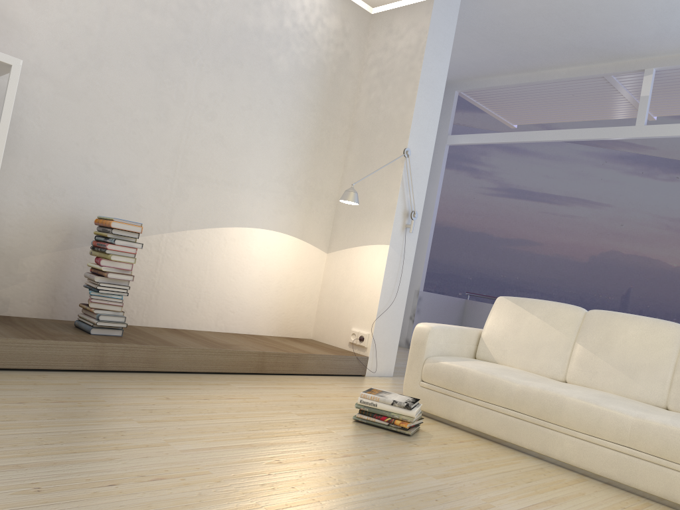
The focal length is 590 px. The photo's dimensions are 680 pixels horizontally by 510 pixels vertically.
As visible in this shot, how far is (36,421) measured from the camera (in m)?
2.26

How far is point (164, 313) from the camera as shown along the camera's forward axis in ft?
14.0

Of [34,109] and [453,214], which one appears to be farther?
[453,214]

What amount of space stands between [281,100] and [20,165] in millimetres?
2051

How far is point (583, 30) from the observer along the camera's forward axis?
581 centimetres

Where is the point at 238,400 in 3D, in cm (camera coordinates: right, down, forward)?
(-55, 79, 320)

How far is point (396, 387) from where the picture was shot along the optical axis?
455 cm

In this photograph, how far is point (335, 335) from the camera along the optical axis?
5.08 meters

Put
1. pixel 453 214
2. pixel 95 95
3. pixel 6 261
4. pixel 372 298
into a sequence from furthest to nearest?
1. pixel 453 214
2. pixel 372 298
3. pixel 95 95
4. pixel 6 261

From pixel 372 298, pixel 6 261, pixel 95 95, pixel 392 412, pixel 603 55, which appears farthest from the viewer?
pixel 603 55

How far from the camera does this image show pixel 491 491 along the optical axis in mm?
2439

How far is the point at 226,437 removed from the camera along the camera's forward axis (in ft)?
8.20

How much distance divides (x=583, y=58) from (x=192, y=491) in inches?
245

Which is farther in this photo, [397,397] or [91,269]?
[91,269]

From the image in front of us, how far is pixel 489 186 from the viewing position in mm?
11078

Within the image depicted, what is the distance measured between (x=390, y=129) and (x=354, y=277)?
1.30 metres

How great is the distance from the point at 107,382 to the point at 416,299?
5170 mm

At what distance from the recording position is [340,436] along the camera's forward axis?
9.33ft

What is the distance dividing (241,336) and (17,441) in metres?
2.59

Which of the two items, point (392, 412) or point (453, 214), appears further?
point (453, 214)

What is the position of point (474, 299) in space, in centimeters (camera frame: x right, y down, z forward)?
(251, 82, 1099)

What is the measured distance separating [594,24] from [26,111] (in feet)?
16.4

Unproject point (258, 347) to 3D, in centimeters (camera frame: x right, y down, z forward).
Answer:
(-57, 65, 416)
